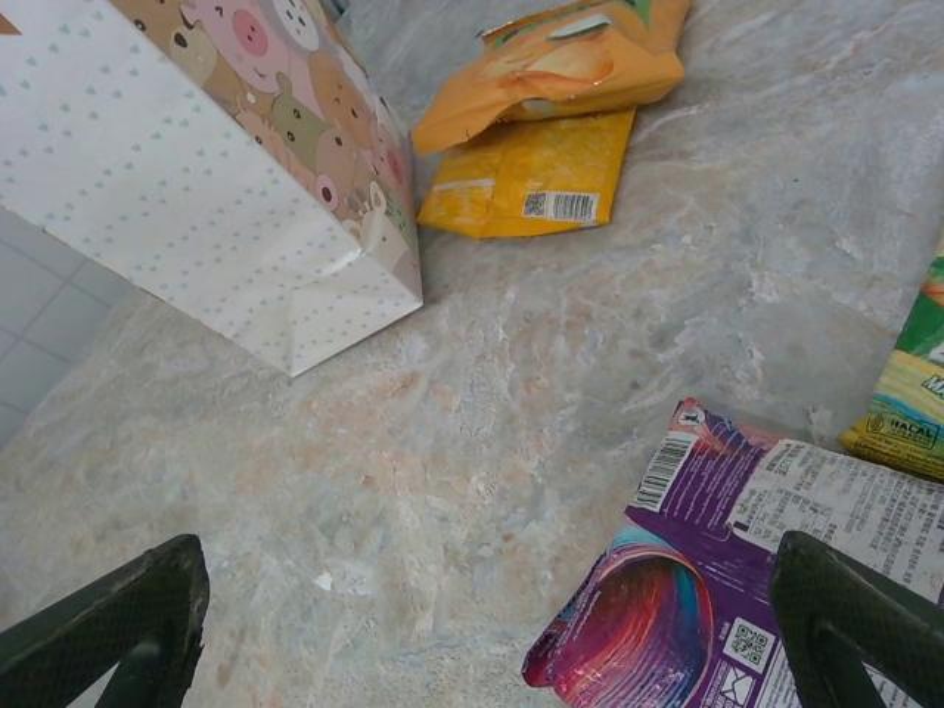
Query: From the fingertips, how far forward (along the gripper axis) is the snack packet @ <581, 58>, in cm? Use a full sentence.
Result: The snack packet @ <581, 58> lies ahead of the gripper tips, along the gripper axis, by 28.5 cm.
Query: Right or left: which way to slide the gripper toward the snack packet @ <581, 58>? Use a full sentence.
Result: Relative to the end effector, the snack packet @ <581, 58> falls on the right.
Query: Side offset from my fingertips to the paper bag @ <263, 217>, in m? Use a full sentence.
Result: Laterally, the paper bag @ <263, 217> lies away from the gripper tips by 0.109 m left.
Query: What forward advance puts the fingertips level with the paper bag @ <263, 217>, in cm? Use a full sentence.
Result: The gripper's remaining advance to be level with the paper bag @ <263, 217> is 21.0 cm.
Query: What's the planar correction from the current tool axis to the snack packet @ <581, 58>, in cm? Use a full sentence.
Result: The in-plane displacement from the gripper axis to the snack packet @ <581, 58> amounts to 5.2 cm right and 8.1 cm up.
